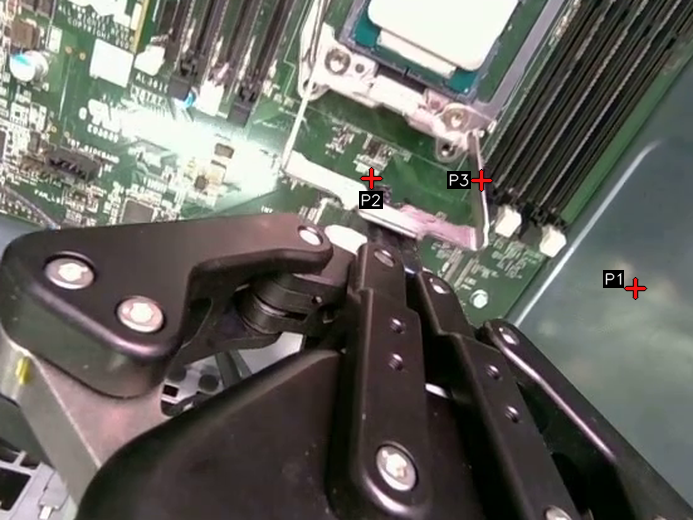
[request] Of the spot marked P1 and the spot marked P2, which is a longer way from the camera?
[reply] The spot marked P2.
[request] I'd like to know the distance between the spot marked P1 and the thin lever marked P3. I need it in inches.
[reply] ~2.5 inches.
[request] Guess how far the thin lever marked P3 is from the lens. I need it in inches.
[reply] ~7.2 inches.
